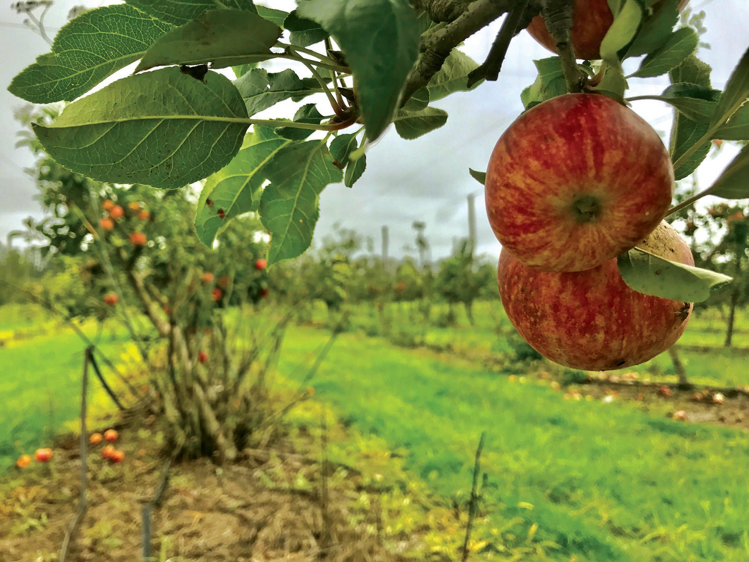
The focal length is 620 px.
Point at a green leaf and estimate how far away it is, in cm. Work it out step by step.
Position in the image: (150, 129)
Opposite edges: (41, 142), (246, 117)
Apparent span = sqrt((246 - 41)**2 + (142 - 117)**2) = 207 px
Actual span ~ 7.4 cm
Depth = focal length * actual span / apparent span = 620 * 7.4 / 207 = 22.2 cm
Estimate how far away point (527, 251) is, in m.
0.23
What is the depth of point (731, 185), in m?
0.21
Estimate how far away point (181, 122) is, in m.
0.23
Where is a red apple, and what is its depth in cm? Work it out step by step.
Position in the image: (593, 310)
Opposite edges: (506, 310), (691, 309)
Apparent span = sqrt((691 - 506)**2 + (310 - 309)**2) = 185 px
Actual span ~ 7.4 cm
Depth = focal length * actual span / apparent span = 620 * 7.4 / 185 = 24.8 cm
